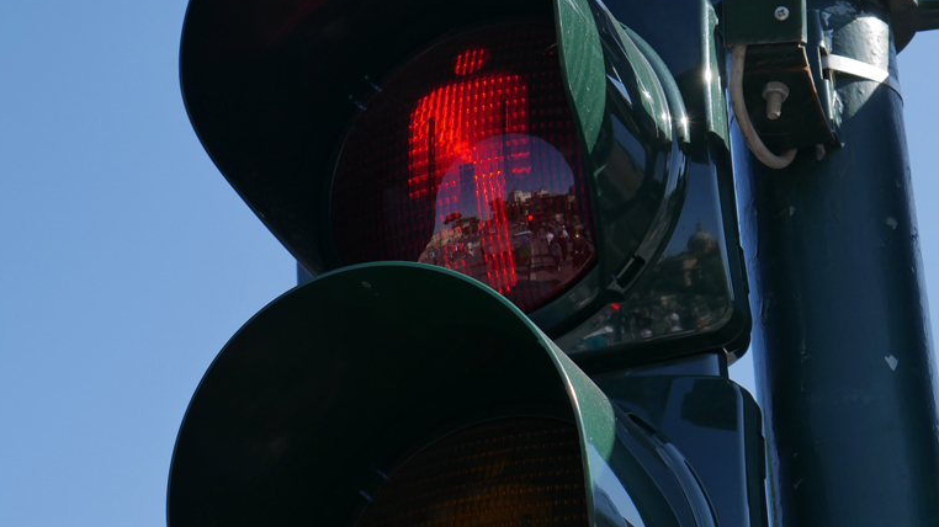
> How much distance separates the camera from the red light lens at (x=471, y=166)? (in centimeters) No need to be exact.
I'd estimate 156 cm.
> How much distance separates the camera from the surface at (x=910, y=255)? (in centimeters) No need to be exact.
I'd estimate 156 cm.
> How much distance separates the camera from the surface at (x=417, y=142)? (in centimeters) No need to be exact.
I'd estimate 161 cm.
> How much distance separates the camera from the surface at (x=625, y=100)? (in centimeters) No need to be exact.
I'd estimate 150 cm.
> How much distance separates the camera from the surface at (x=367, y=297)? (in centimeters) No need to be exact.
I'd estimate 143 cm.
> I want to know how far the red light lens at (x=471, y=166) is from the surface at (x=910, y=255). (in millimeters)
Around 327 mm, point to point.
